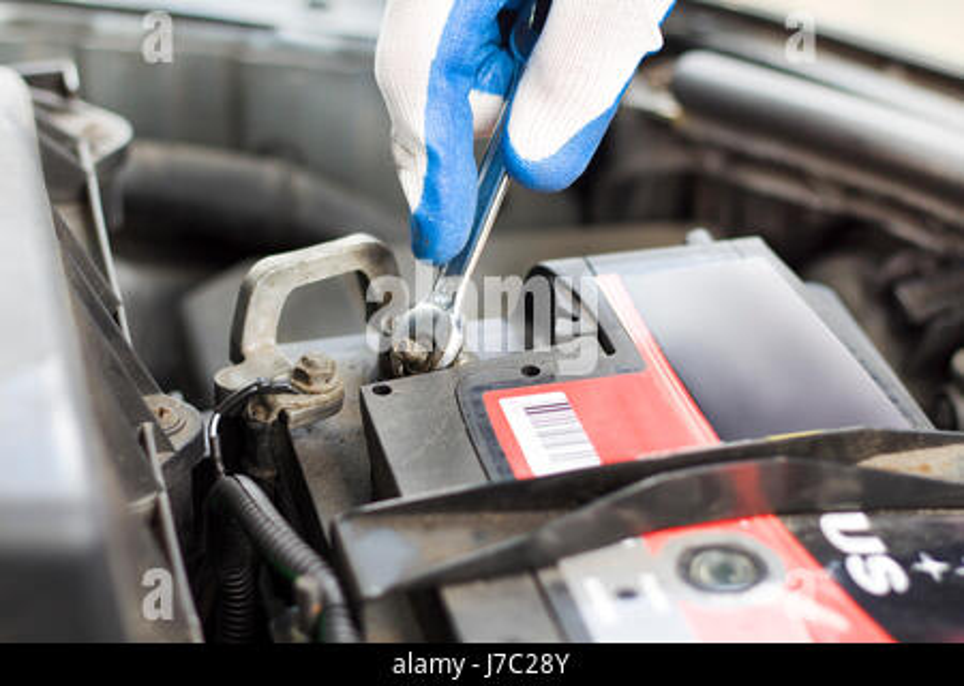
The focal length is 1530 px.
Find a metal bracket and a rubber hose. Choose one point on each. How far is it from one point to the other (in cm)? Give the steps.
Metal bracket: at (268, 316), depth ~ 53.1 cm
Rubber hose: at (285, 552), depth ~ 44.9 cm
Difference in the image plane ~ 7.3 cm
Depth difference = 53.1 - 44.9 = 8.2 cm
Straight-line distance = sqrt(difference in the image plane**2 + depth difference**2) = sqrt(7.3**2 + 8.2**2) = 11.0 cm
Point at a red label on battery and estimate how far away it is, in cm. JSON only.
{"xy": [648, 434], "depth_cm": 49.6}
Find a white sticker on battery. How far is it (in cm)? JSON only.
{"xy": [549, 434], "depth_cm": 49.3}
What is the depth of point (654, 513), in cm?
44.4
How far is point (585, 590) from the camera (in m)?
0.43
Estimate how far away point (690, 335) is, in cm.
54.4
